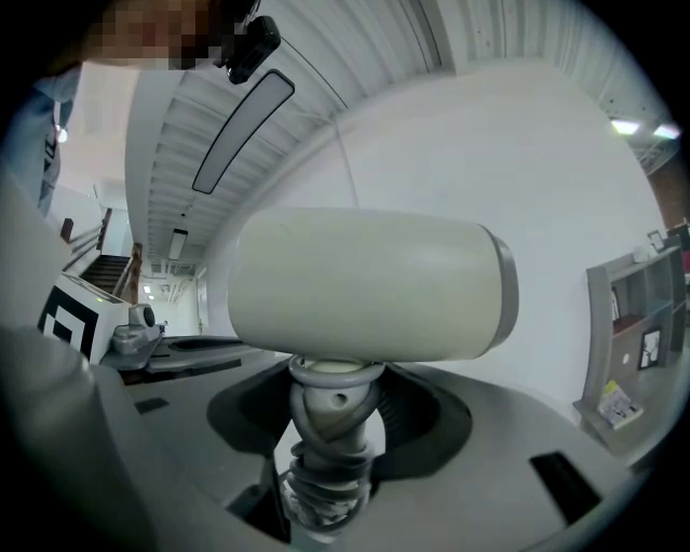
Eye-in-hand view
I want to know how far the surface at <225, 198> is from the barrel at pixel <365, 284>.
(a) 0.657 meters (b) 0.999 meters (c) 2.311 meters (d) 1.519 meters
Answer: c
Estimate how far from the lens the surface at <310, 419> is.
(a) 0.125 meters (b) 0.239 meters (c) 0.066 meters
Answer: c
How far away does the barrel at pixel <365, 284> sit from the point where this was shot?
(a) 0.053 meters (b) 0.034 meters
Answer: a
Camera distance of the surface at <396, 167>?
(a) 0.747 meters (b) 1.218 meters
Answer: a
Which object has the greater depth, the surface at <283, 371> or the surface at <225, 198>?
(a) the surface at <225, 198> (b) the surface at <283, 371>
Answer: a
Which lies at the greater depth: the surface at <435, 159> or the surface at <338, 266>?
(a) the surface at <435, 159> (b) the surface at <338, 266>
Answer: a
